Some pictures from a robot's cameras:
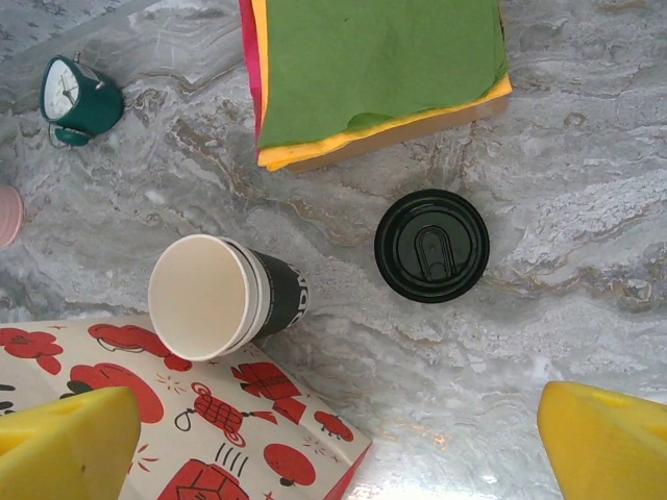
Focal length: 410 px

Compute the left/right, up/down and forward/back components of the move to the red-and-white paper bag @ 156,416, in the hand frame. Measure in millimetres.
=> Left by 103 mm, down by 113 mm, forward by 100 mm
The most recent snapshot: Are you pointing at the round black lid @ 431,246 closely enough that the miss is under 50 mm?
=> No
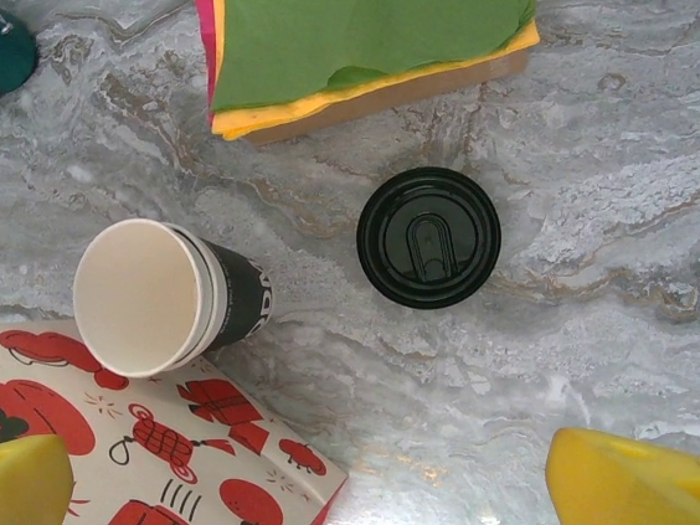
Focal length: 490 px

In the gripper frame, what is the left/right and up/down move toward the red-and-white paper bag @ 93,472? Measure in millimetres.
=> Left by 92 mm, down by 95 mm
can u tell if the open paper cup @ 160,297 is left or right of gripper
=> Left
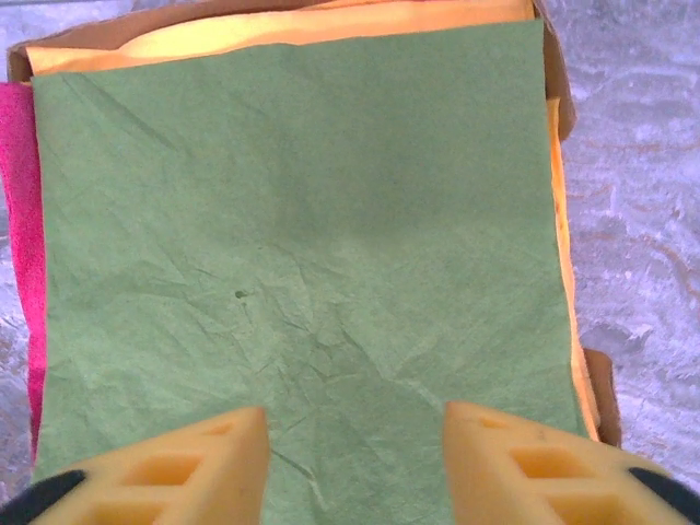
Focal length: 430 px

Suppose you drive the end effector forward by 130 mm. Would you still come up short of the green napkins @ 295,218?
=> No
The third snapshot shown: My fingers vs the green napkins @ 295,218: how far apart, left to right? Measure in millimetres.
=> Left by 21 mm
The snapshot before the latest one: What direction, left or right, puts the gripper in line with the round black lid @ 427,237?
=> Right
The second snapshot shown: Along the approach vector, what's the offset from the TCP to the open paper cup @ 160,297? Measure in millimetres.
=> Approximately 174 mm
